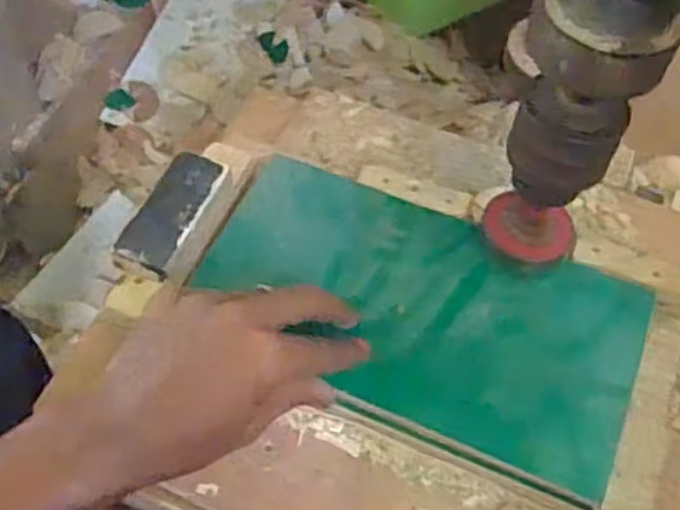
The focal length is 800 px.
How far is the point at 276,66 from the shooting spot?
0.86 m

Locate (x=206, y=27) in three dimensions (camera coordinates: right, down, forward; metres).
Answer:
(-0.150, -0.255, 0.887)

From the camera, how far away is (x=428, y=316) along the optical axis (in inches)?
17.89

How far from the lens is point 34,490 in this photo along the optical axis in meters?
0.34

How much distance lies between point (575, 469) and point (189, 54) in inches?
24.79

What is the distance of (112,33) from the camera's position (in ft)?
2.87

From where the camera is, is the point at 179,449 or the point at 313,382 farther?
the point at 313,382

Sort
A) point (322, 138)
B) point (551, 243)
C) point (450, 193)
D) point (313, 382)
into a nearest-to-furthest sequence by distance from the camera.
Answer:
point (313, 382) < point (551, 243) < point (450, 193) < point (322, 138)

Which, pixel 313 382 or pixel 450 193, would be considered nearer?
pixel 313 382

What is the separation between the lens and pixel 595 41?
0.33 metres

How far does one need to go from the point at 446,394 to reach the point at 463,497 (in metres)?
0.05

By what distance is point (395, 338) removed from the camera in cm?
44.3

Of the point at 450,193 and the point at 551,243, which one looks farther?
the point at 450,193

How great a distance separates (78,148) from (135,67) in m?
0.12

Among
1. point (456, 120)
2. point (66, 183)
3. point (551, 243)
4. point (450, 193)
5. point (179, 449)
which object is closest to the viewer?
point (179, 449)

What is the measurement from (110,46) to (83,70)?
1.90 inches

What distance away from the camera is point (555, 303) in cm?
46.3

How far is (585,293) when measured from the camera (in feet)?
1.53

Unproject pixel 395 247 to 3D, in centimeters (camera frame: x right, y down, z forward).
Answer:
(3.3, -0.4, 47.4)

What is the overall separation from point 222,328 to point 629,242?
29.2cm

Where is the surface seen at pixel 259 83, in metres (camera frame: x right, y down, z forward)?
(-0.087, -0.184, 0.850)

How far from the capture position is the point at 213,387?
14.51 inches

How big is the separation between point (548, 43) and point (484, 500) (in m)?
0.23
